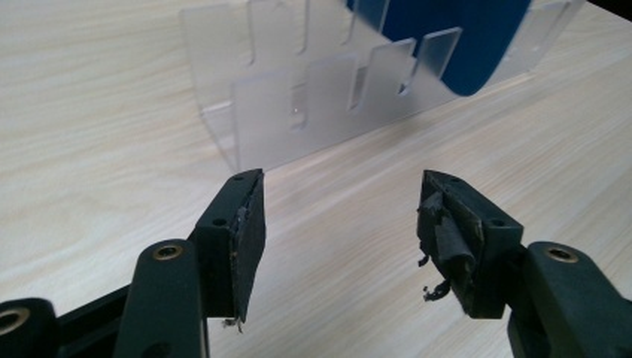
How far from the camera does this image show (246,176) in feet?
0.32

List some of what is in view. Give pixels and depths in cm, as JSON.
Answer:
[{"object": "rack", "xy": [313, 96], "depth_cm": 16.7}]

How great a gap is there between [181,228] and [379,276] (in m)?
0.10

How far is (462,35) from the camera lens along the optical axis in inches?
7.40

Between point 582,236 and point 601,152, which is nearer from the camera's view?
point 582,236

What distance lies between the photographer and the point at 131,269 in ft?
0.49

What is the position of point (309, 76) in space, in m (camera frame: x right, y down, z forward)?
(-0.003, -0.049, 0.155)

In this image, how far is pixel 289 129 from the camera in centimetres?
17.6

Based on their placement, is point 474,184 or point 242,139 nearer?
point 242,139

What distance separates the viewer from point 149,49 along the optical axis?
25.2 centimetres

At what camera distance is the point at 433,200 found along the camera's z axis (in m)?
0.10

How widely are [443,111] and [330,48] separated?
0.326 feet

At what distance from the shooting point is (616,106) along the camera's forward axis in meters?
0.28

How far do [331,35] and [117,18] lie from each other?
188 mm

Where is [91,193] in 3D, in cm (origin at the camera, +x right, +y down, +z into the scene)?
(-12.0, 0.7, 17.1)

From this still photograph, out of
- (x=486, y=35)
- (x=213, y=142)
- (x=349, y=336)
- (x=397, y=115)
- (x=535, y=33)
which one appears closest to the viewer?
(x=349, y=336)

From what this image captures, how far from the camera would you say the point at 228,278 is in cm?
7.3

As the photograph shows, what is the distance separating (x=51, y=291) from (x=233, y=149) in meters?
0.11
